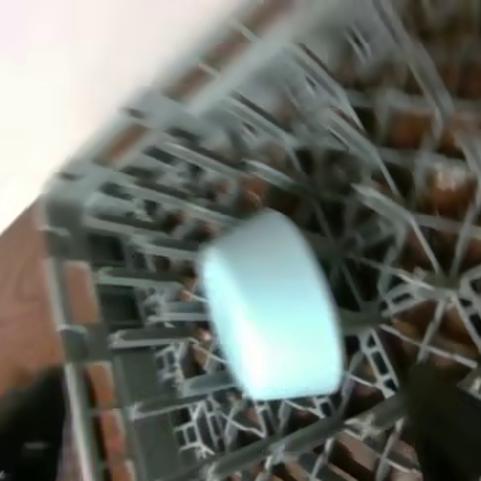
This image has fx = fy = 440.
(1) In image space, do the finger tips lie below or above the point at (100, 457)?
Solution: Above.
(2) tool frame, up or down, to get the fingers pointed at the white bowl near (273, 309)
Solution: Down.
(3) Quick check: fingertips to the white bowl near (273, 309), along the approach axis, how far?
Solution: 11.6 centimetres.
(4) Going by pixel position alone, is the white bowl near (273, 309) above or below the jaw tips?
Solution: Above.
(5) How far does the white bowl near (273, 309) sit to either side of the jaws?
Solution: Right 1.7 centimetres.
